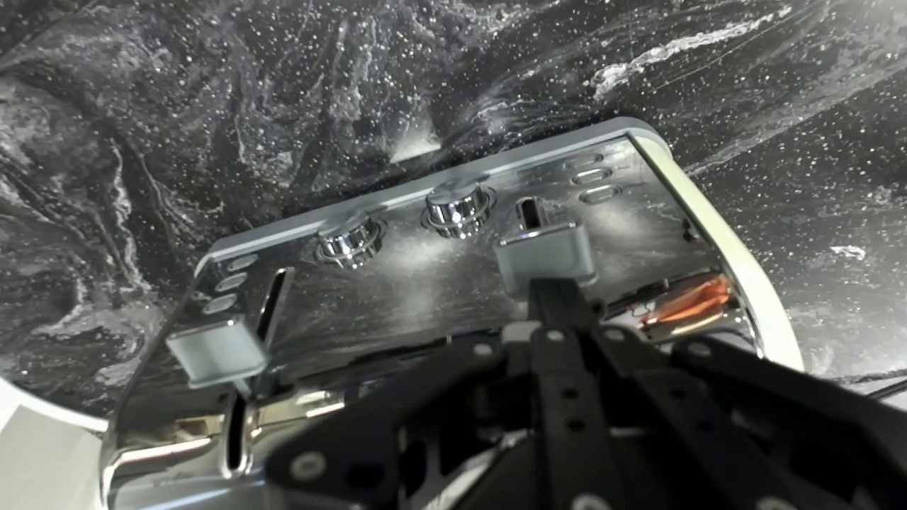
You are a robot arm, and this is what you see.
(1) With the gripper opened to 4.7 cm, will the knob at pixel 458,202 fit between the fingers? Yes or no?
Solution: yes
